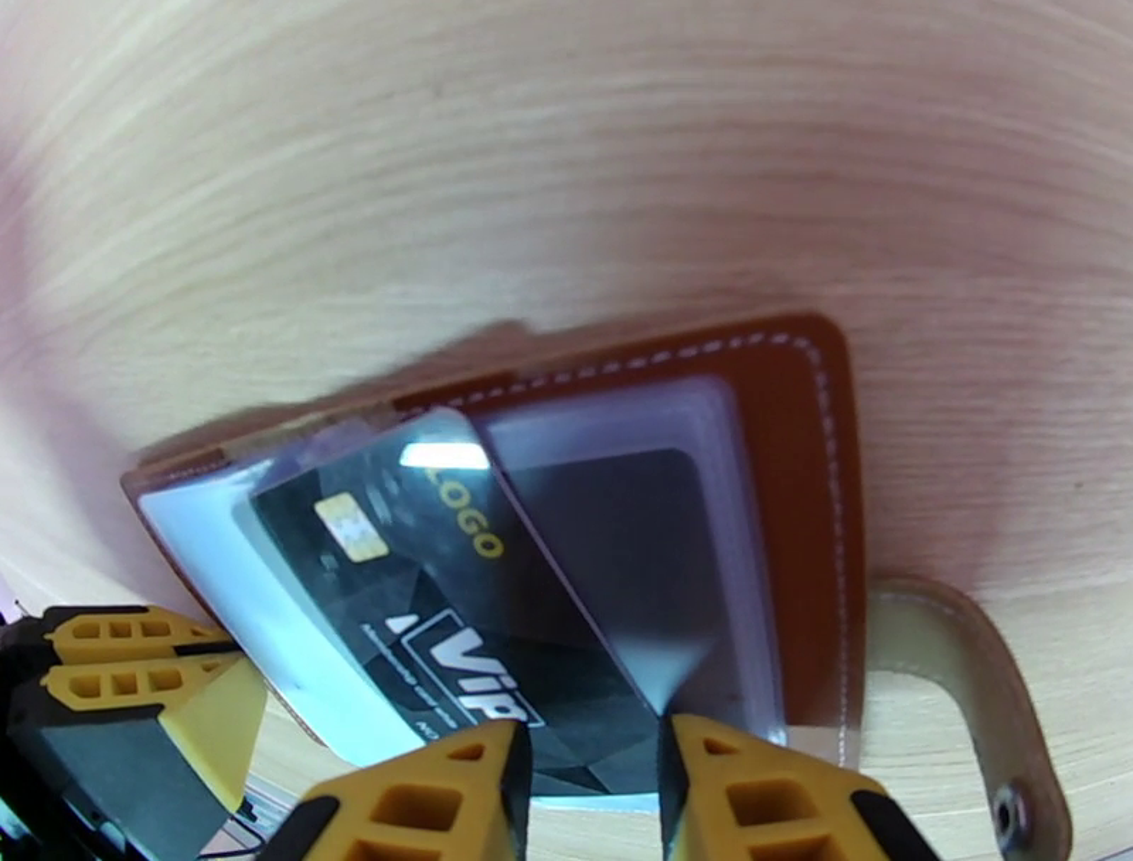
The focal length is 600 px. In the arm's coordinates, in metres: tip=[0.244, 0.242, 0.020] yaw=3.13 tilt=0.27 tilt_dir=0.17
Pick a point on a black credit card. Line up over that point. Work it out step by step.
Black credit card: pixel (407, 543)
Spot straight below the gripper: (608, 708)
Offset right in the image: about -0.032 m
Offset up in the image: about 0.030 m
Image right, in the arm's axes = (cos(yaw), sin(yaw)) = (cos(3.13), sin(3.13)) = (-1.000, 0.012)
Image up, in the arm's axes = (-sin(yaw), cos(yaw)) = (-0.012, -1.000)
Move = offset right * image right + offset up * image up = -0.032 * (-1.000, 0.012) + 0.030 * (-0.012, -1.000) = (0.032, -0.030) m
Target = tip + move = (0.244, 0.242) + (0.032, -0.030) = (0.276, 0.212) m
Length of the move = sqrt(0.032^2 + (-0.030)^2) = 0.044 m
Lined up before the move (within 0.02 m)? 0.044 >= 0.02, so no
